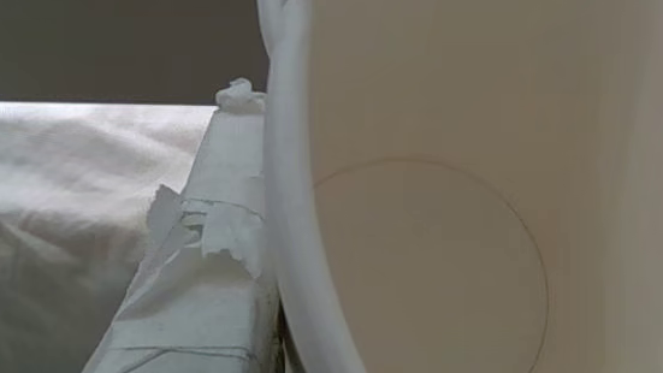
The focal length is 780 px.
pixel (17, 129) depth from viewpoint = 0.722 m
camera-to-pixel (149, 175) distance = 0.692 m
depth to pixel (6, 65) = 0.416 m
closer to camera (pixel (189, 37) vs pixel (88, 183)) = pixel (189, 37)
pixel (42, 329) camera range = 0.709 m
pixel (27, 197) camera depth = 0.696 m
